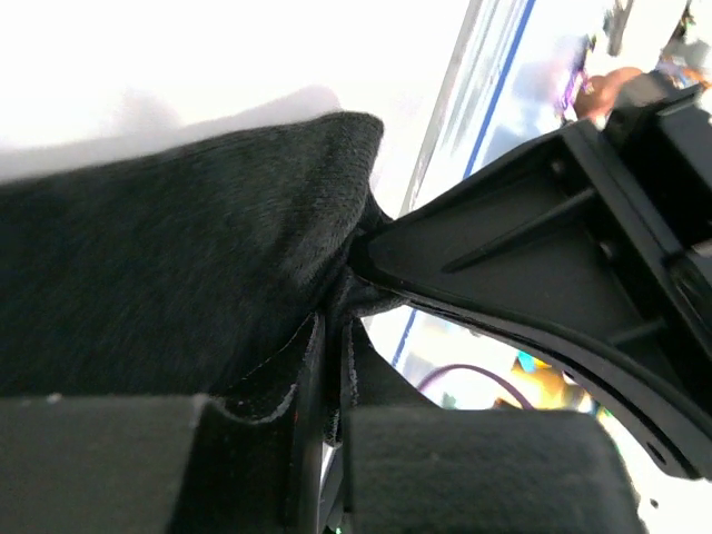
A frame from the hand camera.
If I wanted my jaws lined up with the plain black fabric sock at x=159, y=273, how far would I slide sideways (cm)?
Something like 3.2 centimetres left.
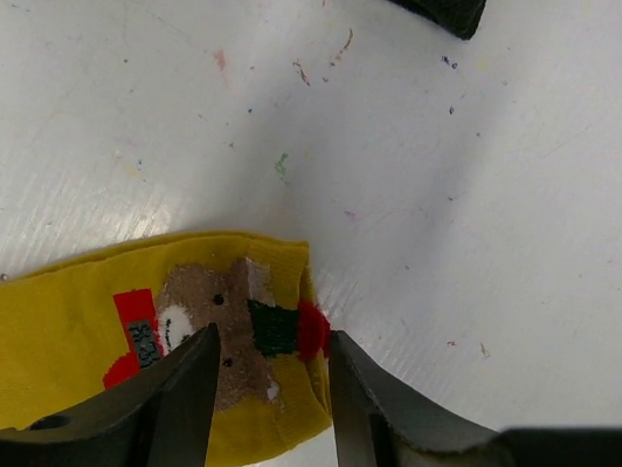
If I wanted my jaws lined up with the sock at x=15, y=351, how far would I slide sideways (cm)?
Something like 8.3 centimetres left.
